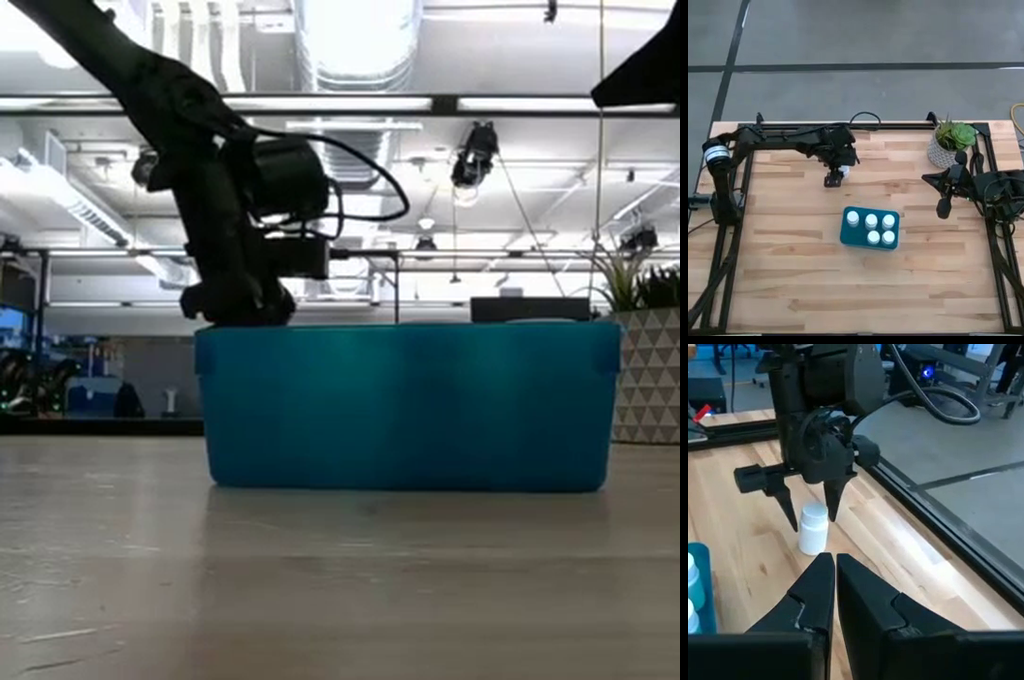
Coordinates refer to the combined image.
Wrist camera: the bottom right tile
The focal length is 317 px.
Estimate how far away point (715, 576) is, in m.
0.413
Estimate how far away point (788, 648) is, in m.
0.035
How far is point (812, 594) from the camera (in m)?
0.074
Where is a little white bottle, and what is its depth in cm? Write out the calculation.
Position in the image: (813, 528)
Endpoints: (800, 528), (828, 530)
Size in pixels = sqrt((828 - 800)**2 + (530 - 528)**2) = 28 px
Real size ~ 3.8 cm
Distance from the camera = focal length * real size / size in pixels = 317 * 3.8 / 28 = 43.0 cm
